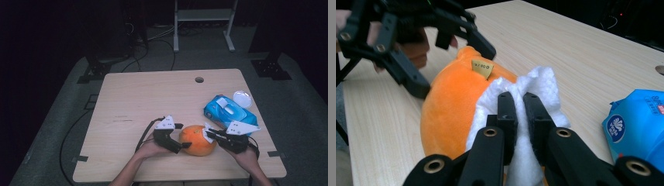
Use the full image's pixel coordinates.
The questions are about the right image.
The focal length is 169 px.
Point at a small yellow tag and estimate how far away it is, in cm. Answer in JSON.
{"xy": [481, 69], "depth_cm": 13.1}
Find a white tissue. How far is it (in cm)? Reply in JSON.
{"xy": [541, 81], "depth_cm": 12.4}
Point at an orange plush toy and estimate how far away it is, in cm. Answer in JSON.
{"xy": [448, 105], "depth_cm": 11.2}
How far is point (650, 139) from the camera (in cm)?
15.0
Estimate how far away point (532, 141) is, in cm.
7.8
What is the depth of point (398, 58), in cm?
13.5
